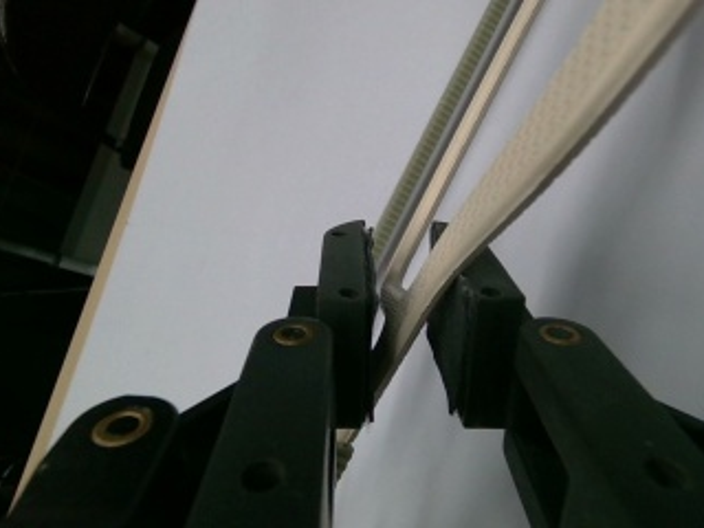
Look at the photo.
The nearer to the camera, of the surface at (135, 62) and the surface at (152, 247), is the surface at (152, 247).
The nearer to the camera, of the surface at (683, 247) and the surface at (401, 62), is the surface at (683, 247).
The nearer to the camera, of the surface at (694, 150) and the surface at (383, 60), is the surface at (694, 150).
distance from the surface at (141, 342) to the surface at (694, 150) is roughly 0.29 m
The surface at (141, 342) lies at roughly 0.30 m from the camera.
